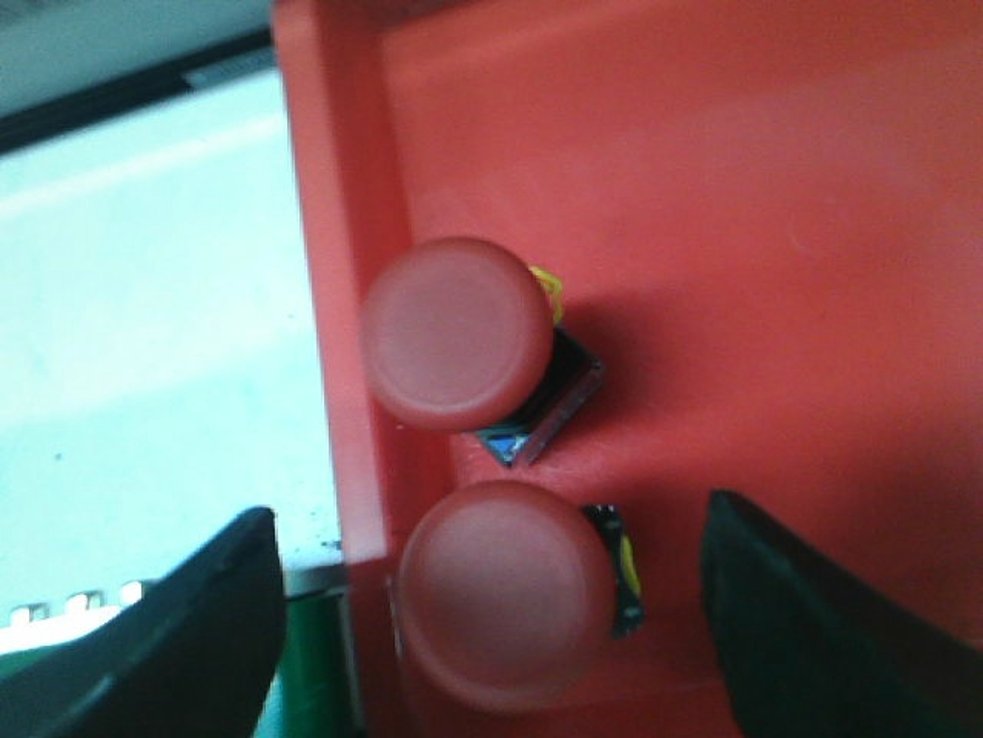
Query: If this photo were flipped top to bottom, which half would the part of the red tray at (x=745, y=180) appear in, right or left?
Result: right
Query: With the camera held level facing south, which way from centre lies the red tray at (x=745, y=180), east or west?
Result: west
